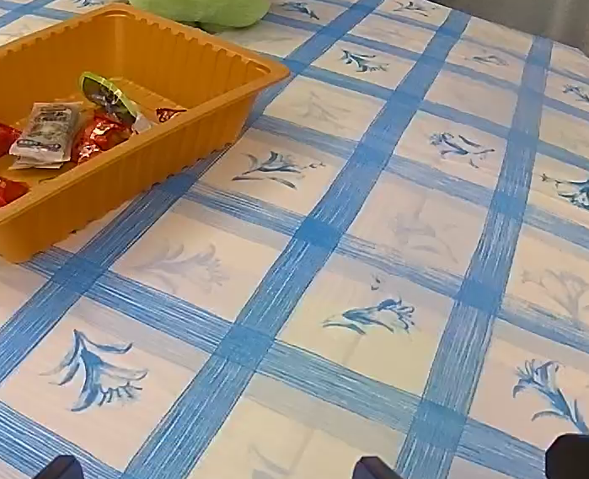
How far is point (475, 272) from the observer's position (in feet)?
1.378

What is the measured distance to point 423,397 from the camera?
33.6cm

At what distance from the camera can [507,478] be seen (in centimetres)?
30.1

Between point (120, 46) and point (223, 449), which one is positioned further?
point (120, 46)

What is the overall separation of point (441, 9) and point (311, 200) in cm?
49.9

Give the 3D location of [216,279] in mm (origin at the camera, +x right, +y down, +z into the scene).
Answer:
(-48, 25, 389)

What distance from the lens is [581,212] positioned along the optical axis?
0.487 m

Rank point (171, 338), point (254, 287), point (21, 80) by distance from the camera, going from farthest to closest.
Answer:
point (21, 80) > point (254, 287) > point (171, 338)

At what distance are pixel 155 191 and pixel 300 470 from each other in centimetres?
24.0

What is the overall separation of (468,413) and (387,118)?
0.303m

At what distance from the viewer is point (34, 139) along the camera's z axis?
448mm

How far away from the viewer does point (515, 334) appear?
38.1cm

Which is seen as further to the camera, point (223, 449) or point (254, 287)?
point (254, 287)

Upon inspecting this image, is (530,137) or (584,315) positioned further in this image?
(530,137)

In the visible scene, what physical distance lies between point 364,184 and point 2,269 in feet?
0.890

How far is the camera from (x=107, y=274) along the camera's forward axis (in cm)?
38.3

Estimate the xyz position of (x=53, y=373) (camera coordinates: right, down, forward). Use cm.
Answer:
(-13.2, 7.2, 32.1)

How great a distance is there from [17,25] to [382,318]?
55.8cm

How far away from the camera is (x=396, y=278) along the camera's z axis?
40.6 cm

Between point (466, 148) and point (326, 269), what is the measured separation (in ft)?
0.687

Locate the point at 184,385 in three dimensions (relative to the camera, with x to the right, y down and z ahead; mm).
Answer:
(-59, 78, 326)

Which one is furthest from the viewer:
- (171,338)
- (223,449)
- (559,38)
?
(559,38)

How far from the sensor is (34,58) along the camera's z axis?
502 mm
